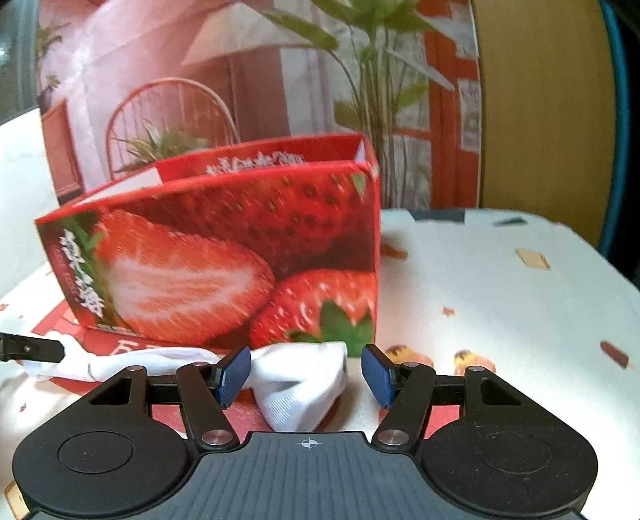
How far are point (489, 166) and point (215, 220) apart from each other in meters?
0.563

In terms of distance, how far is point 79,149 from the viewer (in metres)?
0.619

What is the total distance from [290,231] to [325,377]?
75 mm

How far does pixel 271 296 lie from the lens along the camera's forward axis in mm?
179

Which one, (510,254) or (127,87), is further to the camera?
(127,87)

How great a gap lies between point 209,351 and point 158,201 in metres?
0.116

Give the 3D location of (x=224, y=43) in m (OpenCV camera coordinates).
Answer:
(-0.168, -0.481, 0.450)

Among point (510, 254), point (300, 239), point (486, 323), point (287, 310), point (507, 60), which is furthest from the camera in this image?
point (507, 60)

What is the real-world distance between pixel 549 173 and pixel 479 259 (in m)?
0.331

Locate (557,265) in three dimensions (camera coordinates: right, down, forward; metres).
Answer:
(0.293, -0.016, 0.257)

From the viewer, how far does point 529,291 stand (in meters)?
0.229

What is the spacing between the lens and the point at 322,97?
49.7cm

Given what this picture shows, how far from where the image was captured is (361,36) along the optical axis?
1.349 feet

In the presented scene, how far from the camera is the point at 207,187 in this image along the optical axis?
148mm

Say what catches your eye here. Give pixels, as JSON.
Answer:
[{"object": "yellow-brown panel", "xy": [539, 111]}]

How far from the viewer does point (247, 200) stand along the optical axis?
0.487 feet

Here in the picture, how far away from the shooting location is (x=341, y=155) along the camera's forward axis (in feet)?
1.085

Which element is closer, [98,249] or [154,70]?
[98,249]
